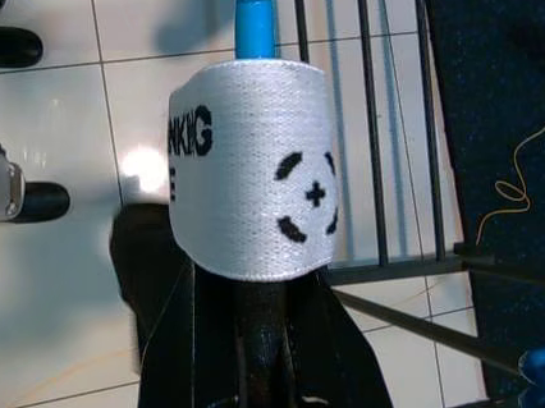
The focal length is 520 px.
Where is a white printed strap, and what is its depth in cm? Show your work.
Location: (255, 210)
Edge pixels: (248, 60), (256, 280)
Span in pixels = √((256 − 248)² + (280 − 60)²) = 220 px
Physical span ≈ 3.2 cm
Depth = focal length × physical span / span in pixels = 520 × 3.2 / 220 = 7.6 cm
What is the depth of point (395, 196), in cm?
83.1
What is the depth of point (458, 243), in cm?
88.7
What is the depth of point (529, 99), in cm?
104.3
